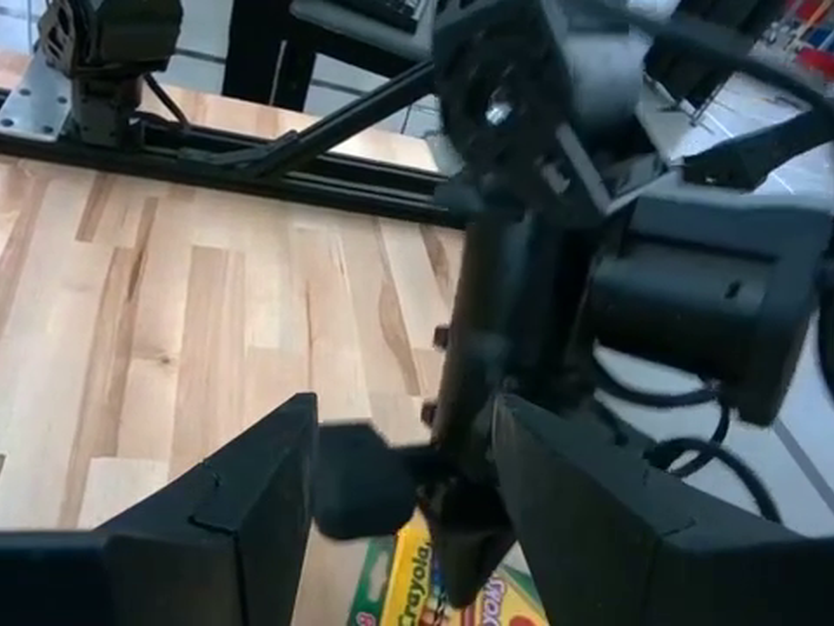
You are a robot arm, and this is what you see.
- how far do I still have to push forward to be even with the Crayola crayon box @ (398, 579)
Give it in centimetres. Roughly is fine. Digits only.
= 15
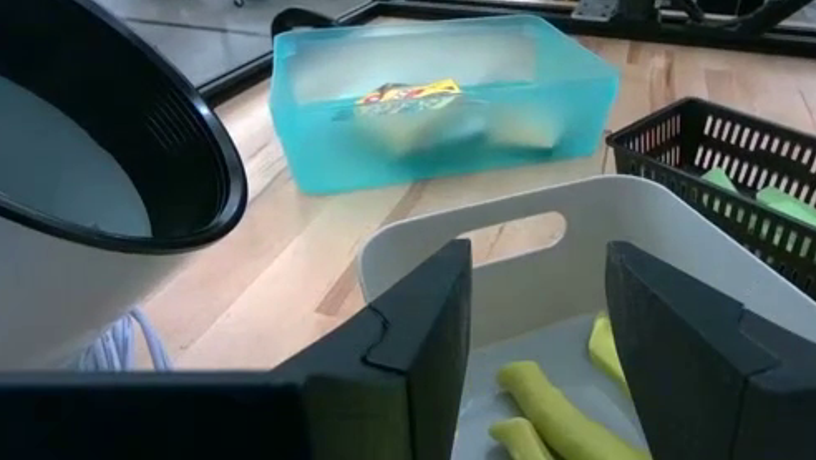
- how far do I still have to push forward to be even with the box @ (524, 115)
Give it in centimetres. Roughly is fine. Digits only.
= 33
